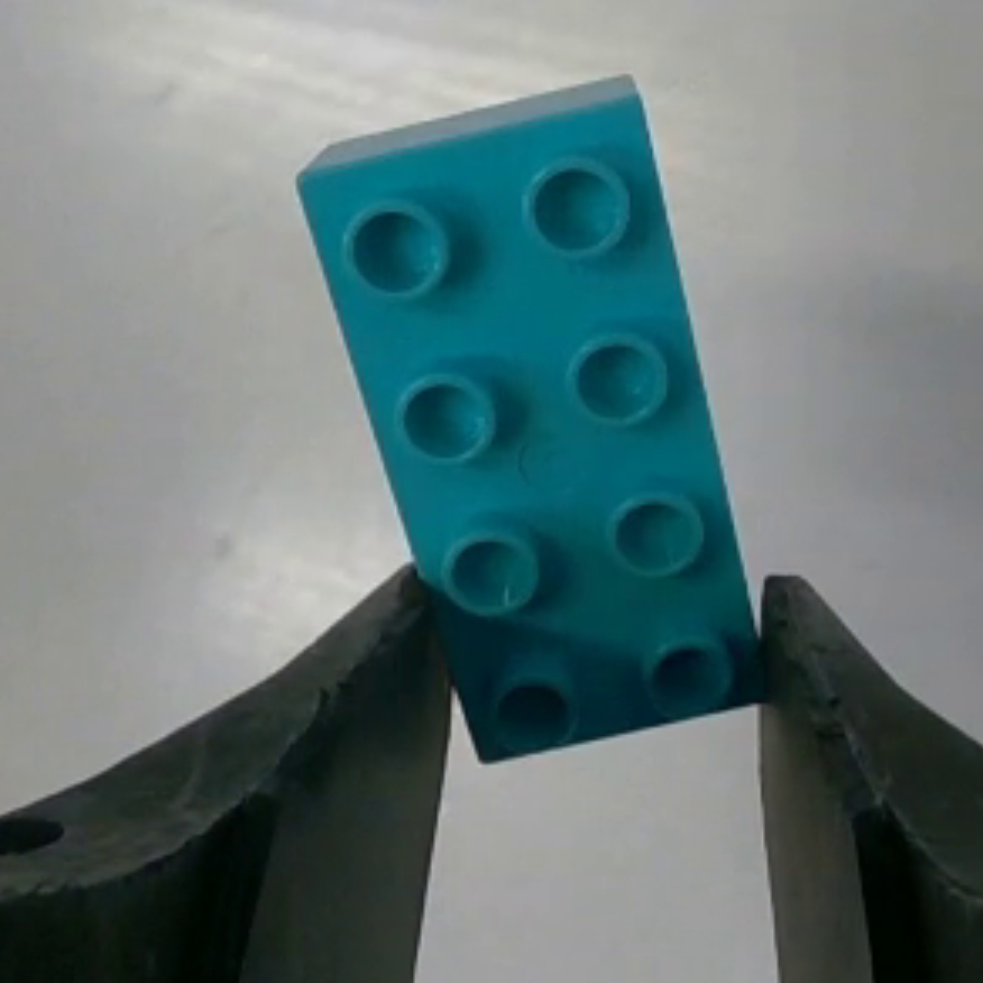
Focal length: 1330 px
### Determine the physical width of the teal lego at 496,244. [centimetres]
About 3cm.

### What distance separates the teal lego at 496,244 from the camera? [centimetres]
13cm.

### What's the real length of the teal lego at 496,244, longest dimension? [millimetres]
I'd say 67mm.

